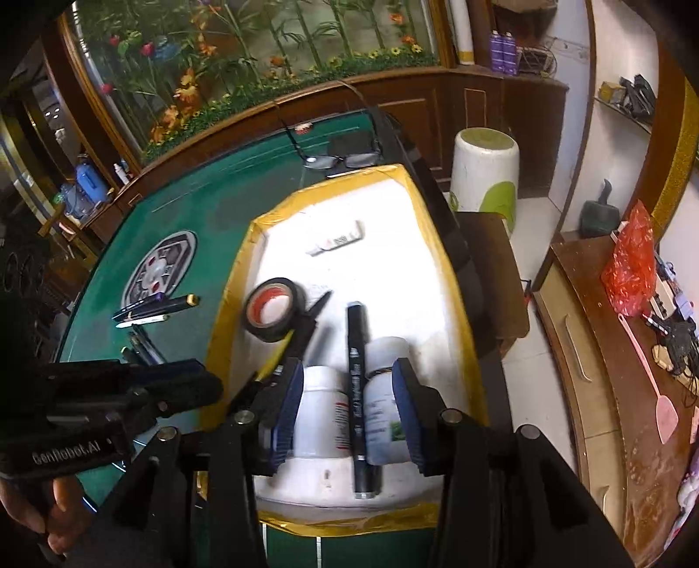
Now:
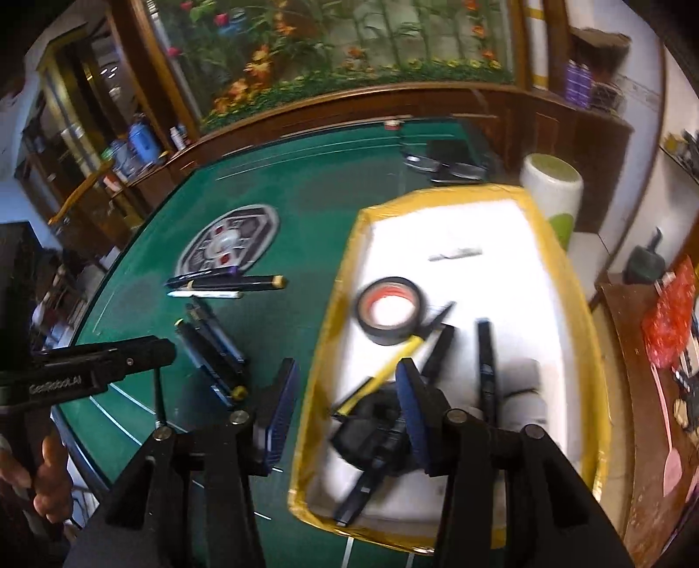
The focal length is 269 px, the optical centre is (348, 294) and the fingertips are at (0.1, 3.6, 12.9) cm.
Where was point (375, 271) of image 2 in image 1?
[266, 276]
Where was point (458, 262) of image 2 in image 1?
[340, 251]
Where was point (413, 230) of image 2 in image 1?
[299, 229]
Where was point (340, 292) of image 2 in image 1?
[225, 301]
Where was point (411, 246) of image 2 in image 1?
[297, 245]
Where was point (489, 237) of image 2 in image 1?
[371, 221]
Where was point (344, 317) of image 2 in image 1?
[235, 323]
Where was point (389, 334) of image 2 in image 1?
[269, 332]
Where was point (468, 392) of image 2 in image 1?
[338, 377]
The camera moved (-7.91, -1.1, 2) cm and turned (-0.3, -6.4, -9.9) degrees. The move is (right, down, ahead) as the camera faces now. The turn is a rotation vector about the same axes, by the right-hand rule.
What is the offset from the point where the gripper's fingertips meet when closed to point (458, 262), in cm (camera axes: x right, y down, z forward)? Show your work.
Same point in image 1: (340, 251)
Lens distortion: too large to triangulate
Depth by eye ≈ 24.2 cm
Right of the camera ≈ 10.6 cm
Down from the camera ≈ -3.0 cm
Offset = (right, down, depth) - fingertips = (10.6, -3.0, 24.2) - (0.1, 3.6, 12.9) = (10.5, -6.6, 11.3) cm
Between the fingers? no
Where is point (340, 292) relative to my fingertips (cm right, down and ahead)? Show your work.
Same point in image 1: (225, 301)
Lens distortion: too large to triangulate
Depth by eye ≈ 22.7 cm
Right of the camera = (x - centre x) * depth / focal length = (340 - 348) * 22.7 / 269 = -0.7 cm
Down from the camera = (y - centre y) * depth / focal length = (292 - 294) * 22.7 / 269 = -0.2 cm
Offset = (right, down, depth) - fingertips = (-0.7, -0.2, 22.7) - (0.1, 3.6, 12.9) = (-0.8, -3.8, 9.8) cm
Between the fingers? no
